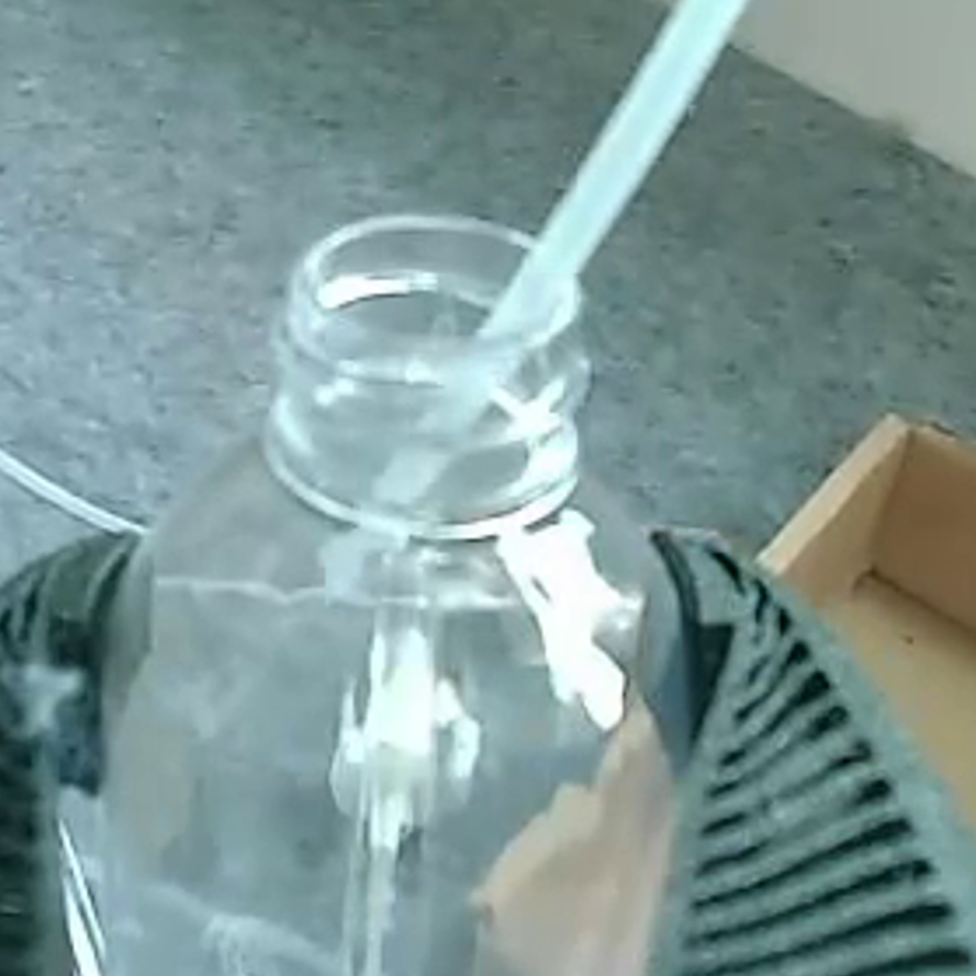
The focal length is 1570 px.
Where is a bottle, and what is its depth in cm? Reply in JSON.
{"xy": [376, 834], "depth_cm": 10.4}
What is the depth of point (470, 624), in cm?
10.3
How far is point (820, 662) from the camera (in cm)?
10.3
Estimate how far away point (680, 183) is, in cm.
46.0
